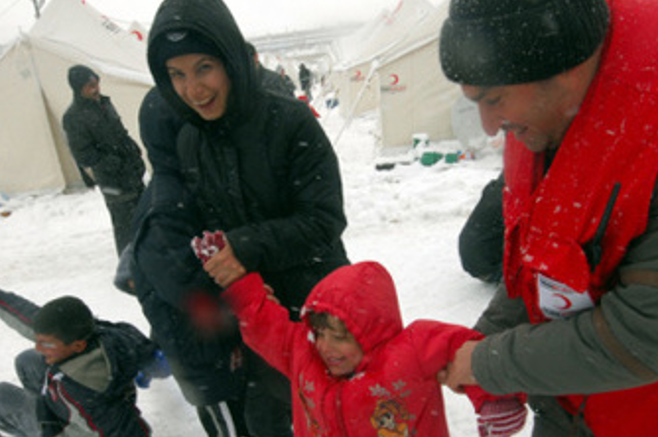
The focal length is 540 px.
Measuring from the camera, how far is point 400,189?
26.8 ft

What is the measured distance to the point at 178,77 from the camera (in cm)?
177

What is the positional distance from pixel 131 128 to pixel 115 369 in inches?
355

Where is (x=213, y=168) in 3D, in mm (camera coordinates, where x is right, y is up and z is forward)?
(-393, 162, 1901)

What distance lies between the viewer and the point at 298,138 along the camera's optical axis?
191cm

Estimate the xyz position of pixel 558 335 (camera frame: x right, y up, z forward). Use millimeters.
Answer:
(459, -235, 1032)

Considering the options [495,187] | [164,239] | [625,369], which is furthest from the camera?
[495,187]

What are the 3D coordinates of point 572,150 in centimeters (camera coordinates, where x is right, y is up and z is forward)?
(45, 12, 100)

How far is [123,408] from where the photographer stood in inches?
97.4

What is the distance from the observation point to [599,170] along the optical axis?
952 mm

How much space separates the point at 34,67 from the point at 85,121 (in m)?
5.75

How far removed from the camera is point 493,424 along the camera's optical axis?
55.2 inches

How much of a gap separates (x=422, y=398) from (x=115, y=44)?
41.7ft

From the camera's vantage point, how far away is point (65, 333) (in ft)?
7.64

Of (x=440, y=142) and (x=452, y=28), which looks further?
(x=440, y=142)

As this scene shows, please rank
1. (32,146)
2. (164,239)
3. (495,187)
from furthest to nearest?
(32,146) > (495,187) > (164,239)

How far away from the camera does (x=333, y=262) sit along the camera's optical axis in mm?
2100

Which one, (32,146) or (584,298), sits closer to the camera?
(584,298)

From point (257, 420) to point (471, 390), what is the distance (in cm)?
99

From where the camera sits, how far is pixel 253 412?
2.04 m

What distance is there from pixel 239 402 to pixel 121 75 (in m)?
9.96

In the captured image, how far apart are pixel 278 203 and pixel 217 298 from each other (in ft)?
1.30

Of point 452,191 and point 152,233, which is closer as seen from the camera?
point 152,233
